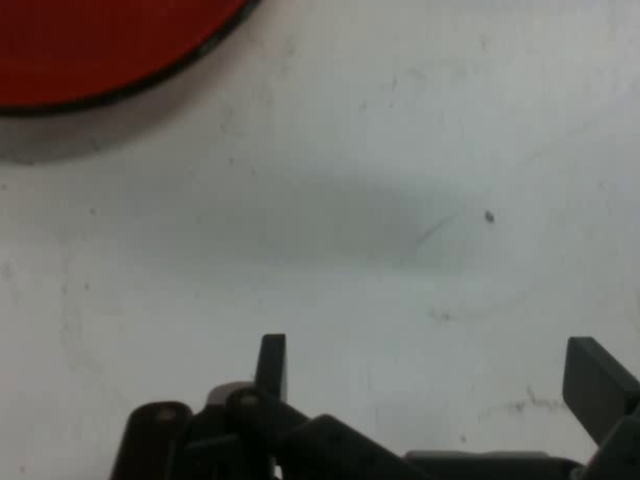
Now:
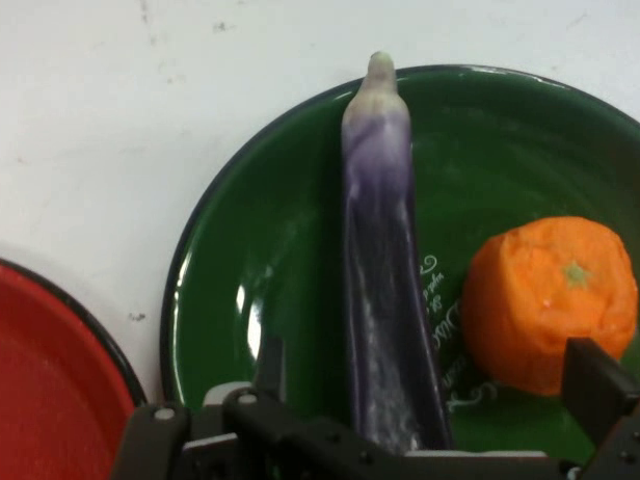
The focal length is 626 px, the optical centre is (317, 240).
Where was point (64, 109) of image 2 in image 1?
out of view
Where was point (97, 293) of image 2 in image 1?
out of view
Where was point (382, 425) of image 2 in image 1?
out of view
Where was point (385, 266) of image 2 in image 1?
out of view
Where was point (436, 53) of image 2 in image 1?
out of view
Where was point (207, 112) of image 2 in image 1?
out of view
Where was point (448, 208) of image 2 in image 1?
out of view
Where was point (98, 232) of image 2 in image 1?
out of view
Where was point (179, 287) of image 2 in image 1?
out of view
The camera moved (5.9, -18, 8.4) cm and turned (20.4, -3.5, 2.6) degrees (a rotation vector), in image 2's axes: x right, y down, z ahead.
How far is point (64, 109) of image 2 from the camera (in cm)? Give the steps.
Same point in image 1: out of view, so can't triangulate
Estimated depth ≈ 31.8 cm
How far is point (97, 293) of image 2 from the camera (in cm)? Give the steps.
Same point in image 1: out of view, so can't triangulate
Estimated depth ≈ 28.0 cm
